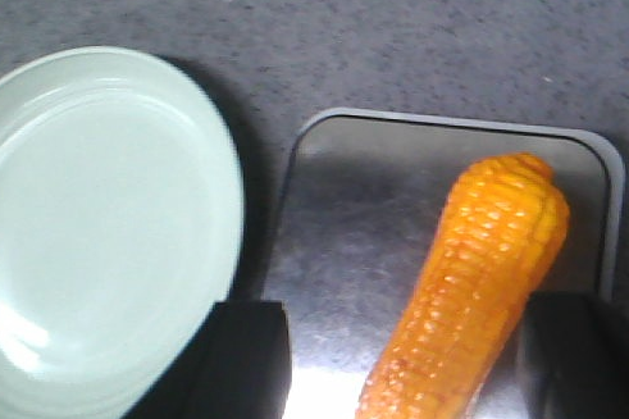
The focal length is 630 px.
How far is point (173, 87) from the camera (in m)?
0.34
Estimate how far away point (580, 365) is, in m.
0.09
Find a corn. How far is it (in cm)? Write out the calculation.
Location: (460, 309)
Edges: (405, 309), (498, 355)
Size in the image = √((498 - 405)² + (355 - 309)²) = 104 px
Actual size ≈ 3.5 cm
Distance from the camera = focal length · actual size / size in the image = 630 · 3.5 / 104 = 21.2 cm
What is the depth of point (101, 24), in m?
0.37
